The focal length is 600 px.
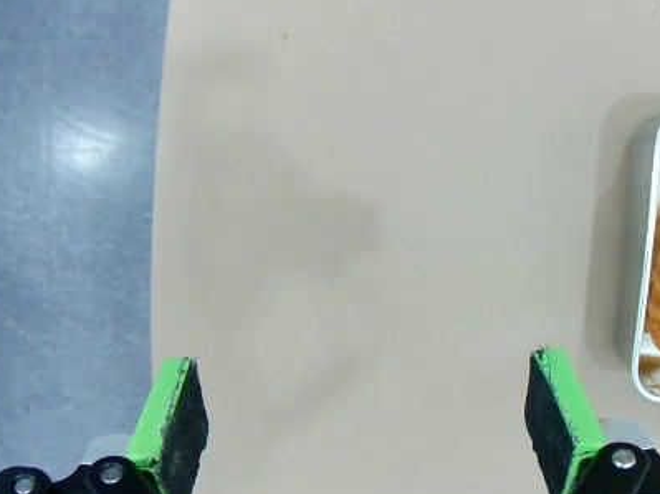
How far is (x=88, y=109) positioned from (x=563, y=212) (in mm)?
1163

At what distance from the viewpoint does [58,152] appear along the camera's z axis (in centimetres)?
127.8

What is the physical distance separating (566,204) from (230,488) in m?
0.306

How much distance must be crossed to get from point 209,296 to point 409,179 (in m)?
0.149

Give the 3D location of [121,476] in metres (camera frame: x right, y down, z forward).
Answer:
(-0.037, 0.040, 0.097)

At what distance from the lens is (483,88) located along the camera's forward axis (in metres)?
0.350

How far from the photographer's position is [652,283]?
350 mm

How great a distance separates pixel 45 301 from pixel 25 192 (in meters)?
0.263

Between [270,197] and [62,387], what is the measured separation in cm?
126.6

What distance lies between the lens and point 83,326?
1.352m

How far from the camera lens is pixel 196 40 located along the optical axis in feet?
1.171

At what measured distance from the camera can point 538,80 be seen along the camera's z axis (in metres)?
0.346

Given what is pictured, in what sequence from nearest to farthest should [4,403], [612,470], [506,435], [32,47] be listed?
[612,470] → [506,435] → [32,47] → [4,403]

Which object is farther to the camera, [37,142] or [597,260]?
[37,142]

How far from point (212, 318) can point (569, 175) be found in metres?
0.247

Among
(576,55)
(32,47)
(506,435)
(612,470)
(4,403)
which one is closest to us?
(612,470)

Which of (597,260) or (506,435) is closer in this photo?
(597,260)

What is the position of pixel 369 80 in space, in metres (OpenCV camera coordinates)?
(0.023, -0.101, 0.354)

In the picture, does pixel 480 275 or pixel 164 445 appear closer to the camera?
pixel 164 445

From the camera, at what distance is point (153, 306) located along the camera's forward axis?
39.2cm

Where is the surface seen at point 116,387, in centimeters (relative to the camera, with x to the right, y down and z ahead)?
(-52.1, 34.2, 137.7)

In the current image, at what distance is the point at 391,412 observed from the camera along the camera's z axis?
393 mm

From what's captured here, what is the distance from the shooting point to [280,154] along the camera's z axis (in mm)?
366
